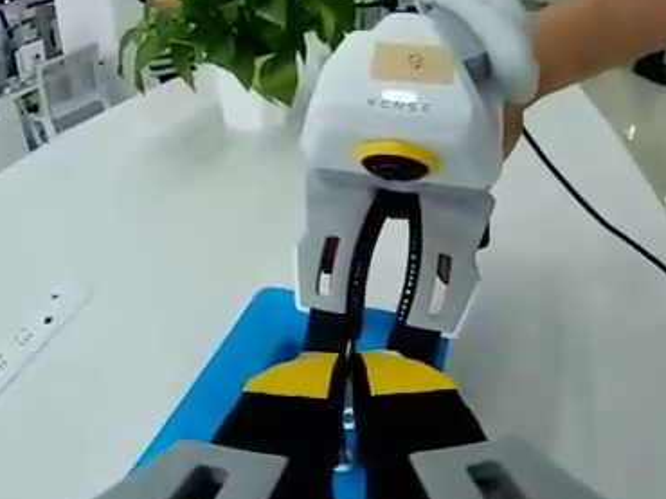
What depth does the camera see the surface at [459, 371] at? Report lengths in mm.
about 241 mm
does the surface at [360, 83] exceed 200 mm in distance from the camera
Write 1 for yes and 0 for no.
0
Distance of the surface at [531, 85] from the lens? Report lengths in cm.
about 10.7 cm
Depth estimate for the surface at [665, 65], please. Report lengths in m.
about 3.002 m
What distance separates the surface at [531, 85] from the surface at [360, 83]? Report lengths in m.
about 0.060 m
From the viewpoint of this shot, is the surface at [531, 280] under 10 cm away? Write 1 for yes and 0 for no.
0
